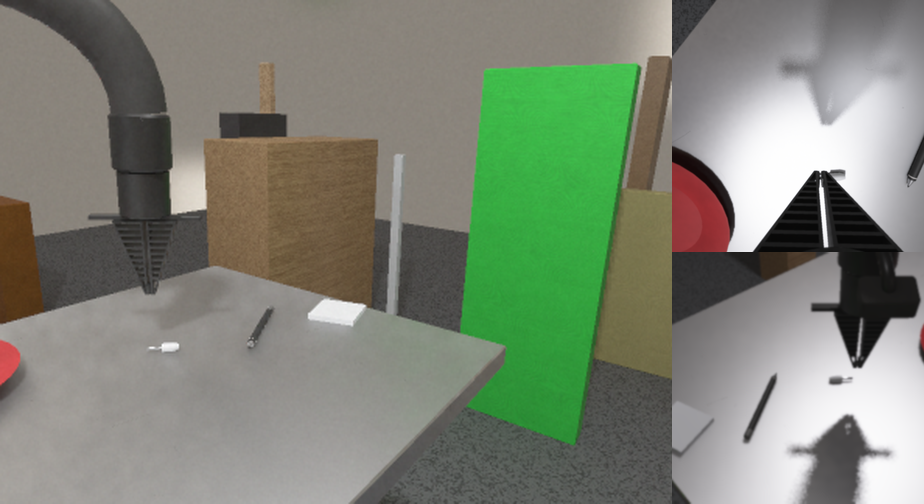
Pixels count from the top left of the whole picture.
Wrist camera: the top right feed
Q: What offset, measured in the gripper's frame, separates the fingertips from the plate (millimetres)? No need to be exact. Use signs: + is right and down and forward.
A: (-197, 97, 63)
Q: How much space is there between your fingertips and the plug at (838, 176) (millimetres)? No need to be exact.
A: 71
